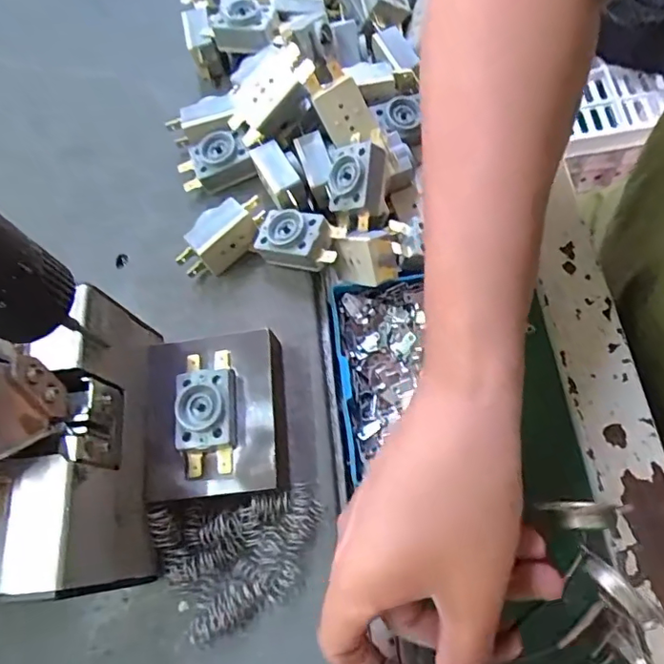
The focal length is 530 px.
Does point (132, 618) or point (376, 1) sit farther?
point (376, 1)

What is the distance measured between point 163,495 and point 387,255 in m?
0.165

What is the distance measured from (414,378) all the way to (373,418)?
0.107ft

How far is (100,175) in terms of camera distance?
36.5cm

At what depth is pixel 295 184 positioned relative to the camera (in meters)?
0.302

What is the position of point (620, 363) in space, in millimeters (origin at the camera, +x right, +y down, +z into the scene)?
(160, 17, 296)

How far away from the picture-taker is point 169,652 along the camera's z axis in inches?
10.00

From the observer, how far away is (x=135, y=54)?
544mm

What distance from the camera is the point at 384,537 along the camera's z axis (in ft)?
0.628

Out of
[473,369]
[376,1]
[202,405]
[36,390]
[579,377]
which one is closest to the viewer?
[473,369]

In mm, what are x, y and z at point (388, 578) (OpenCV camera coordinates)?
(20, 88, 190)

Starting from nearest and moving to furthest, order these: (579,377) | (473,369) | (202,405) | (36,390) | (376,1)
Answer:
(473,369), (36,390), (202,405), (579,377), (376,1)

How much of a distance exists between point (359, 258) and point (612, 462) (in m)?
0.171

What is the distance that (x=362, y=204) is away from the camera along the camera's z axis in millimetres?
294

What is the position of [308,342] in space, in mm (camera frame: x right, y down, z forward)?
(-13, 6, 296)

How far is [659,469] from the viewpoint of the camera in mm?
274

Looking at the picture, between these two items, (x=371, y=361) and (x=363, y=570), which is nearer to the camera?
(x=363, y=570)

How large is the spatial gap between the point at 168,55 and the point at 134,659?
53.7 cm

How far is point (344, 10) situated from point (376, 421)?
28.6 centimetres

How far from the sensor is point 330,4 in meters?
0.375

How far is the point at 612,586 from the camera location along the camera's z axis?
18.7 centimetres

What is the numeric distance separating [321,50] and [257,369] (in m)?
0.211

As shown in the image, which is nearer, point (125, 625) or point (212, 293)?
point (125, 625)
